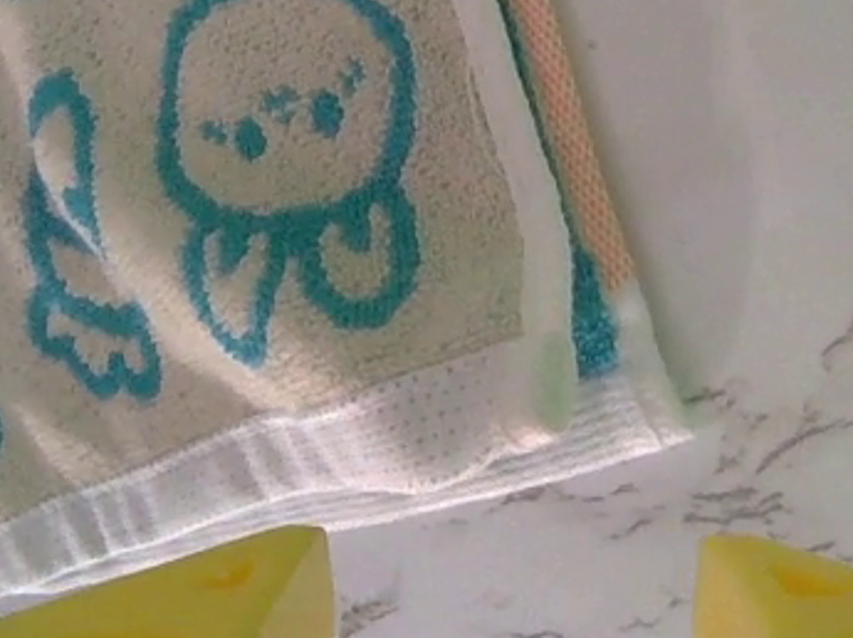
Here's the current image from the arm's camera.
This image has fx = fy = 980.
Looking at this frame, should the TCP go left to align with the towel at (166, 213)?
Yes.
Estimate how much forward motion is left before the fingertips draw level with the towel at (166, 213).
It's 3 inches.
